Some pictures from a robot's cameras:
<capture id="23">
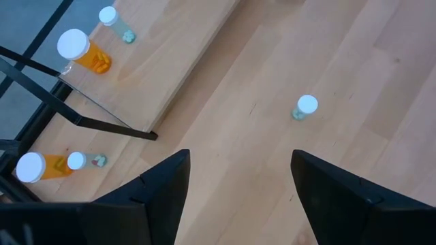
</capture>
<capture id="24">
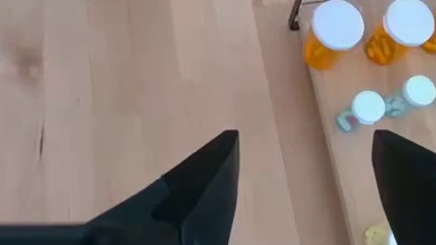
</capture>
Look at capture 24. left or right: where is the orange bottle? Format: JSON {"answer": "right"}
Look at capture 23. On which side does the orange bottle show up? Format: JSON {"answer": "left"}
